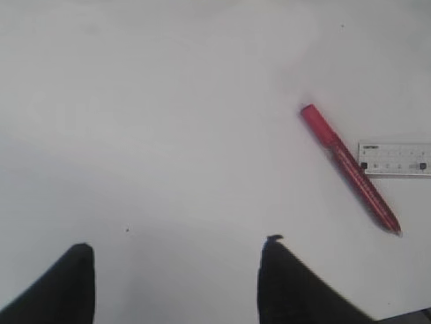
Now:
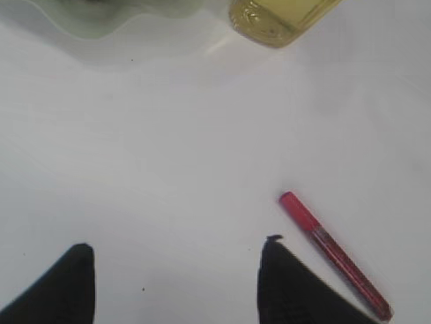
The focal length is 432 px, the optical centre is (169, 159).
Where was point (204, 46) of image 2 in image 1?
out of view
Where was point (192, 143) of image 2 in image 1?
[180, 79]
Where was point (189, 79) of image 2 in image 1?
[179, 10]
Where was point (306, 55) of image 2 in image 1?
out of view
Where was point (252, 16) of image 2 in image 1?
out of view
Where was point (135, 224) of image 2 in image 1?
[121, 162]
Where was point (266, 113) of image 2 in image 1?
[258, 49]
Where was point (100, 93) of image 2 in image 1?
[84, 23]
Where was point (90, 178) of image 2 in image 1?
[74, 114]
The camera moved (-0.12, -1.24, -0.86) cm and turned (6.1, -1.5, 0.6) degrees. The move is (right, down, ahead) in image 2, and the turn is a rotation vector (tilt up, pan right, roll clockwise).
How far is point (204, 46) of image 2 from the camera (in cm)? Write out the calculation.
Same point in image 1: out of view, so can't triangulate
Estimated depth ≈ 34.9 cm
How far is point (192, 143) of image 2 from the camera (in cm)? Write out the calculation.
Same point in image 1: (180, 79)
Lens distortion: small
Corrected for the turn = (180, 79) rotated by (-6.1, 1.5, -0.6) degrees = (191, 126)
Disparity in y = 126 − 143 = -17 px
Pixels from centre = 126 − 159 = -33 px
Depth = (focal length × move down − pixels from centre × move ahead) / disparity = (432 × (-1.24) − (-33) × (-0.86)) / (-17) = (-535.68 − 28.38) / (-17) = -564.06 / (-17) = 33.2 cm
